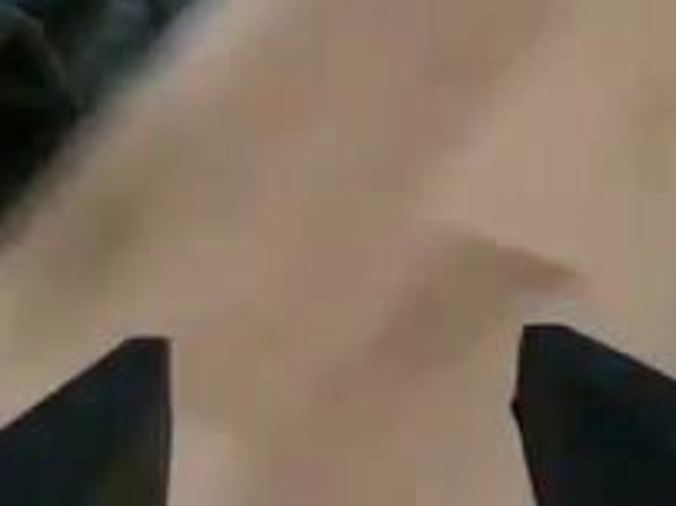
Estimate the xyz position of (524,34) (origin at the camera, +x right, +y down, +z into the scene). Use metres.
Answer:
(0.050, -0.059, 0.296)

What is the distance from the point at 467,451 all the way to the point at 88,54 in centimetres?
14.7

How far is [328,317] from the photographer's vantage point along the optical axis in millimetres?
249

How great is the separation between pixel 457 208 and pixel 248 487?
85 millimetres

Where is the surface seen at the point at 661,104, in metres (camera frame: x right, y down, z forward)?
(0.079, -0.037, 0.273)

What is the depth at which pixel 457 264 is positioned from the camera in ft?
0.83

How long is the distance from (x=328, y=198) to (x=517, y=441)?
0.263ft

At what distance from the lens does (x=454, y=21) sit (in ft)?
0.99

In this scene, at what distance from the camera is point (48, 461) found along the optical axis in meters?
0.07

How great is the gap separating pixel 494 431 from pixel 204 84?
13.4 centimetres

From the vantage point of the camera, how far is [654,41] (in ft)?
0.94

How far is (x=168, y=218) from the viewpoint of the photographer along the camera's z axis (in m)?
0.27

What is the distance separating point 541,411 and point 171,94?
217mm

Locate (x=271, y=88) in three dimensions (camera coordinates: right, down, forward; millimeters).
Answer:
(-19, -46, 298)

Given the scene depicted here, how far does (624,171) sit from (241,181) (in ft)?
0.31

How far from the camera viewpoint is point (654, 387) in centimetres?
9.3

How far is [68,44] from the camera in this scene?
28.1 cm

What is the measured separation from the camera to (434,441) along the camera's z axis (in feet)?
0.74
